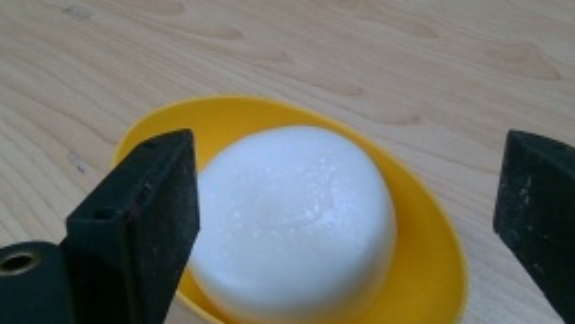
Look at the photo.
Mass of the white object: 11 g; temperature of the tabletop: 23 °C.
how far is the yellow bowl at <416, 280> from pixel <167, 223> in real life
Roughly 91 mm
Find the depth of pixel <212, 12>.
Roughly 303 mm
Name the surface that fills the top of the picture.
A light wood-grain surface.
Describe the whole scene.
A smooth, rounded white object sits in a yellow bowl on a light wood-grain surface. Dark gripper fingers come into view from the left and right sides.
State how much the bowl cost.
The photo can't show its price.
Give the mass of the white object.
11 g
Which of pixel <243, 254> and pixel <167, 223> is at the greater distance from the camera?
Pixel <243, 254>
